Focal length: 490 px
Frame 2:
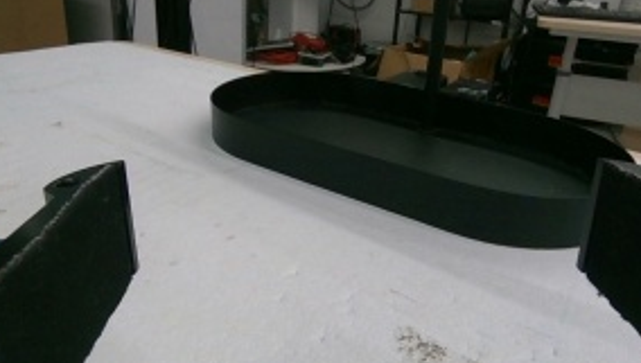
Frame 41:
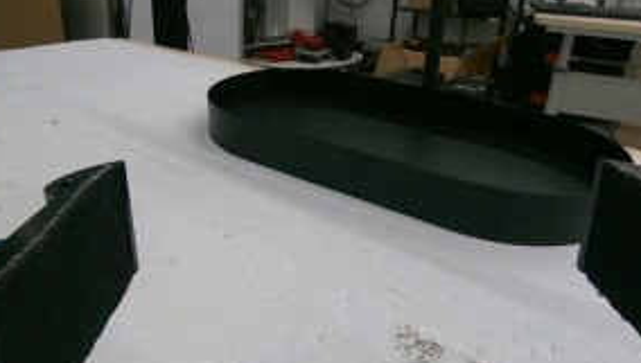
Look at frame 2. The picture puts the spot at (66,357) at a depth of 2.7 inches.
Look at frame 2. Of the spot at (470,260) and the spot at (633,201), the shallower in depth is the spot at (633,201).
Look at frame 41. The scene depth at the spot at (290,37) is 132.7 inches.
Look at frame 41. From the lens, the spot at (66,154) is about 12.7 inches away.
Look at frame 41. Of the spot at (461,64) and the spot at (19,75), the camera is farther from the spot at (461,64).
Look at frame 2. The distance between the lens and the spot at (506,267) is 9.3 inches.
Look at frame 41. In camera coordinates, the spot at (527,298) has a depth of 8.4 inches.
